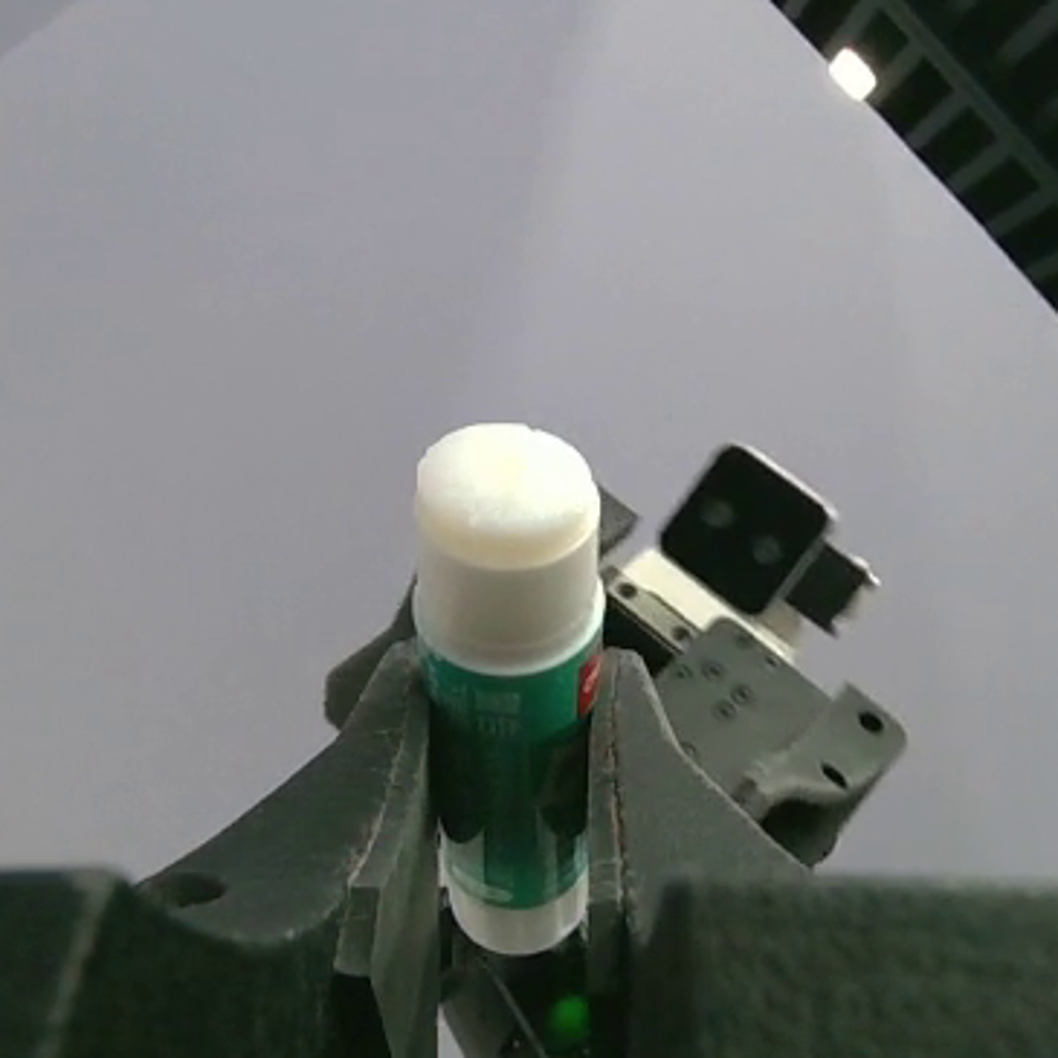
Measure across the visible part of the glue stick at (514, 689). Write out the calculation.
Real size ≈ 1.7 cm
Opposite edges: (428, 687), (593, 692)
Size in the image = √((593 - 428)² + (692 - 687)²) = 165 px
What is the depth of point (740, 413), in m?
0.813
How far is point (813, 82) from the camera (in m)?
0.828
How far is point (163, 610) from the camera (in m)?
0.780
